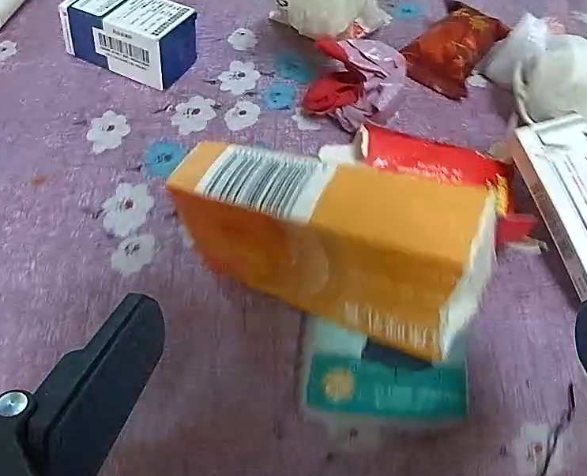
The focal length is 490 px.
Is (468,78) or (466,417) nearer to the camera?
(466,417)

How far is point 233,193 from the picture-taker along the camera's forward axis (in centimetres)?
14.8

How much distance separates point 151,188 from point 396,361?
0.126 m

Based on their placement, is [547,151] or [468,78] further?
[468,78]

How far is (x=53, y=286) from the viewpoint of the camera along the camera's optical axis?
0.179 metres

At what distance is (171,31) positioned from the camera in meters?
0.221

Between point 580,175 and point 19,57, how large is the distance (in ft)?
1.030

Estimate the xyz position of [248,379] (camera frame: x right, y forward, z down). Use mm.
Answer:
(-17, 168, 50)

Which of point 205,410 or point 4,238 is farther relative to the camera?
point 4,238

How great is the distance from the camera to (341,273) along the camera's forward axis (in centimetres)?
14.3

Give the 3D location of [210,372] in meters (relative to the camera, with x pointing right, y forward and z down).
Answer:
(-0.030, 0.168, 0.048)

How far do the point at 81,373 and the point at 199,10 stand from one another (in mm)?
267

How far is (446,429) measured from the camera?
15.9cm

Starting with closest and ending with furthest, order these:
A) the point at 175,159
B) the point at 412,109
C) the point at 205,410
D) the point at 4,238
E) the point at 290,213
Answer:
1. the point at 290,213
2. the point at 205,410
3. the point at 4,238
4. the point at 175,159
5. the point at 412,109

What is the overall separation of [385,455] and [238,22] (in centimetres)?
25.4

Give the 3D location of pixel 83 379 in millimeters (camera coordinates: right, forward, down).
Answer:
(-40, 83, 27)

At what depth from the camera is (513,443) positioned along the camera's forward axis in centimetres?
15.6

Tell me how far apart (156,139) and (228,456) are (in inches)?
5.77

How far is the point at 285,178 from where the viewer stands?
145 millimetres

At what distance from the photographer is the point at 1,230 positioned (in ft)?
0.618

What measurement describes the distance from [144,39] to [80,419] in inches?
7.61

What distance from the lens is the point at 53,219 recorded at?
0.195 metres

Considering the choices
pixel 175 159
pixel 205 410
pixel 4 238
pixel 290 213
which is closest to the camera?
pixel 290 213
